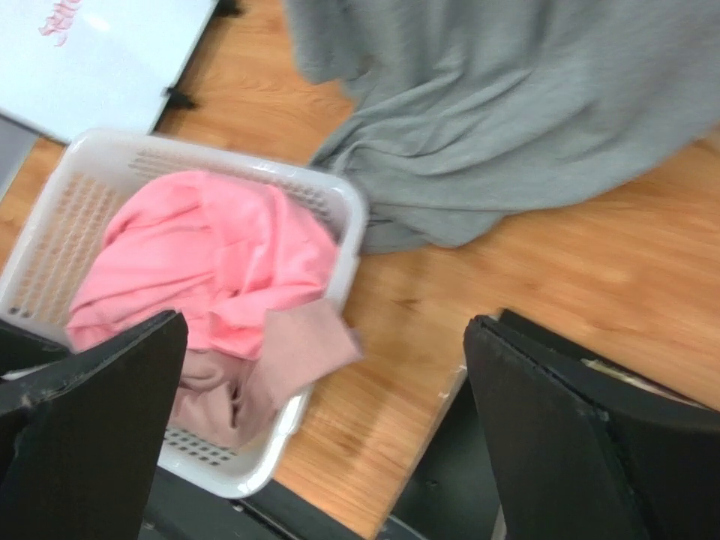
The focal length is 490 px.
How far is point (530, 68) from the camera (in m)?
0.380
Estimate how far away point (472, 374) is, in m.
0.142
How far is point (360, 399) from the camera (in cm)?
44.7
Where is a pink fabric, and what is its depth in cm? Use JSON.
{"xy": [218, 252], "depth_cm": 42.3}
